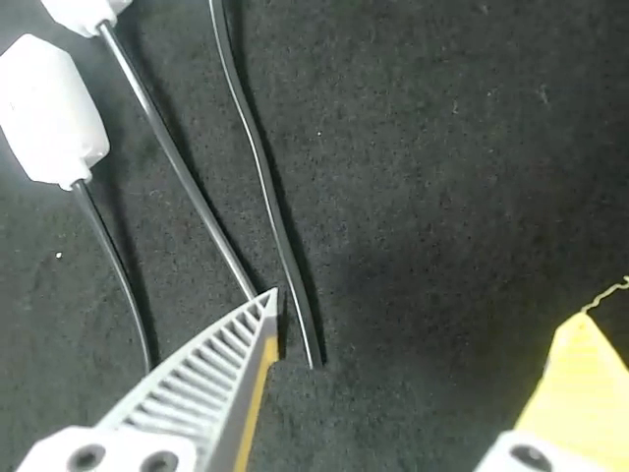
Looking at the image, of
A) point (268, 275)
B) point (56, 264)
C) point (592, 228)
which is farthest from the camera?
point (56, 264)

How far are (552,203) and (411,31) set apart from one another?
6.7 cm

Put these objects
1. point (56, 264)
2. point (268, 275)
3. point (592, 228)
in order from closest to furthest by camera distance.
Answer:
point (592, 228), point (268, 275), point (56, 264)

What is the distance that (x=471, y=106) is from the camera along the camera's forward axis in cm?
13.5

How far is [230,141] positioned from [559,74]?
104mm

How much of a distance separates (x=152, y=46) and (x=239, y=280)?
92mm

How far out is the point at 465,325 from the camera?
13.4 cm

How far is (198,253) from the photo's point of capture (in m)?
0.16

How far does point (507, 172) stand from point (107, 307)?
0.14 meters

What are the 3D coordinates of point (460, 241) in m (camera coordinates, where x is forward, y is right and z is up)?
(0.135, 0.047, -0.004)

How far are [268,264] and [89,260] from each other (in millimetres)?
72

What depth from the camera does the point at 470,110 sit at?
135mm

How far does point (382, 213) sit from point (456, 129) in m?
0.03

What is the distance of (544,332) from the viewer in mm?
128

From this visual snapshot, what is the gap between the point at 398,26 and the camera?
0.14 m

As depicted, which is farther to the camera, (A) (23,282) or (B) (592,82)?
(A) (23,282)

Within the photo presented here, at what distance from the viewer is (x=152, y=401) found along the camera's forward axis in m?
0.08

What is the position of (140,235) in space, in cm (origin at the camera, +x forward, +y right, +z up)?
(16.4, -6.0, -0.2)

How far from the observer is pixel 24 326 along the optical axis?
178 mm

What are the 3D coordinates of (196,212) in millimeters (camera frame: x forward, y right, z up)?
(158, -38, 6)

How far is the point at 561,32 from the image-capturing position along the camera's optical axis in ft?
0.42

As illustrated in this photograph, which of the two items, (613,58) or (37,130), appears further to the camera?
(37,130)
